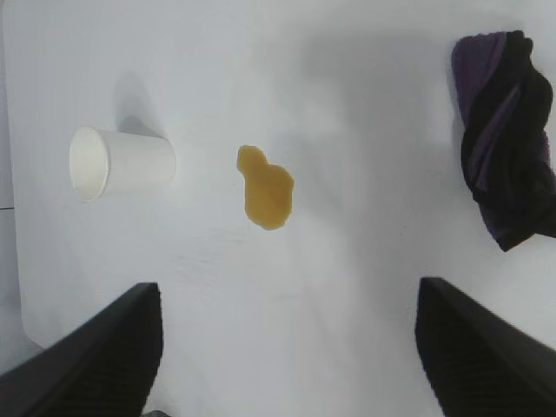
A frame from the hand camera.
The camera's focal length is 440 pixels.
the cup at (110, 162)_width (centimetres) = 5.3
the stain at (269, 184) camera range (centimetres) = 37.2
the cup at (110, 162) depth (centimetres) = 37.9
